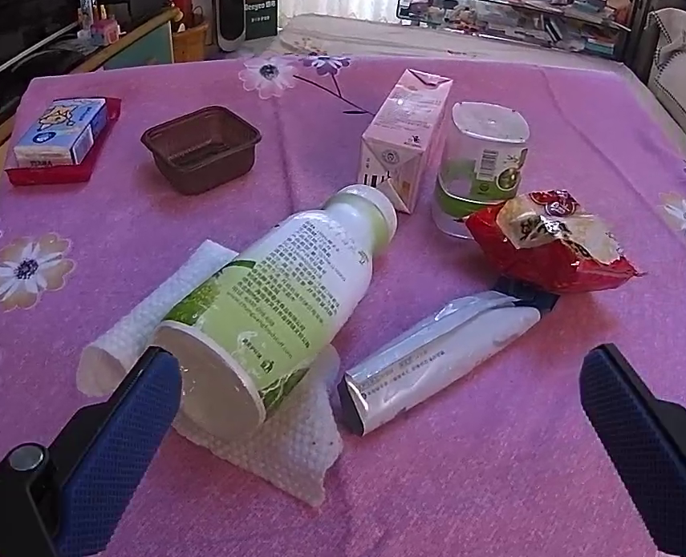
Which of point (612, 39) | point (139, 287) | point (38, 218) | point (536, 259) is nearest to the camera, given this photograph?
point (536, 259)

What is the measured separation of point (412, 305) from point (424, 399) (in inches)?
2.43

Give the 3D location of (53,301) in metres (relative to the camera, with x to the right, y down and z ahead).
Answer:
(-0.163, 0.018, 0.245)

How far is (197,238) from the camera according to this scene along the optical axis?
0.941ft

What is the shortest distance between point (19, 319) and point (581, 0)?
281.3cm

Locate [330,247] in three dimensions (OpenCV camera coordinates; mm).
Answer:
(-5, -13, 208)

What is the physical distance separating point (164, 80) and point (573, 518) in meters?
0.448

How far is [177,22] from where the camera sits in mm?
1939

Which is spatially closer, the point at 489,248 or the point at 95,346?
the point at 95,346

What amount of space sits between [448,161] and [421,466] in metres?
0.170

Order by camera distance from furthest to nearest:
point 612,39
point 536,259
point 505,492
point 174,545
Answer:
point 612,39
point 536,259
point 505,492
point 174,545

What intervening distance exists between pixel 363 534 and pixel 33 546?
0.147m

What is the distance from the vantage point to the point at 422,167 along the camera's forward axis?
287 mm

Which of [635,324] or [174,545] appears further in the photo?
[635,324]

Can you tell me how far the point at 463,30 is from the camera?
2.263 m

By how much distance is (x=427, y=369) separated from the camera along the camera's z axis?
0.208m

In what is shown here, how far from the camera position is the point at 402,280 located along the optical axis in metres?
0.272

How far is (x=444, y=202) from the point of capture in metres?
0.290

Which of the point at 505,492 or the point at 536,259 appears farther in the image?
the point at 536,259

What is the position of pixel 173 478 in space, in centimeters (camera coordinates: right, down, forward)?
(-7.1, 8.4, 18.6)

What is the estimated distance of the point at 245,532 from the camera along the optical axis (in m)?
0.174

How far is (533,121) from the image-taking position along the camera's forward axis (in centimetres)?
41.2

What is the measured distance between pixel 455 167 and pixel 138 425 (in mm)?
229
